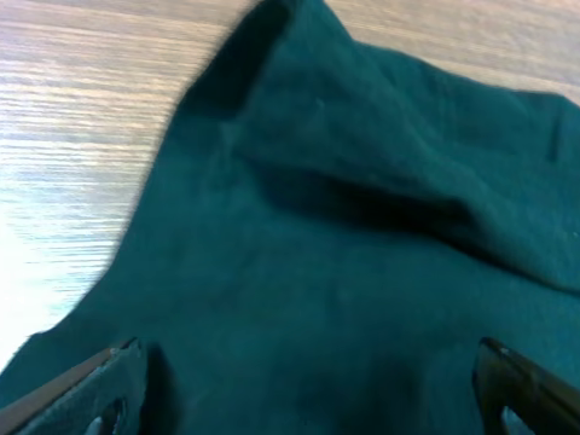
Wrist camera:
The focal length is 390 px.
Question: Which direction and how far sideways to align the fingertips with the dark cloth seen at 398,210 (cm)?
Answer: Roughly 3.9 cm to the right.

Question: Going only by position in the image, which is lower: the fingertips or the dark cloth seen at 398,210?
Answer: The fingertips are lower in the image.

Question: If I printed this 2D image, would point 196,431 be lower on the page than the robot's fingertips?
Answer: Yes.

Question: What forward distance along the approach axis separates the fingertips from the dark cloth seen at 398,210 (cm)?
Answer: Approximately 9.1 cm.

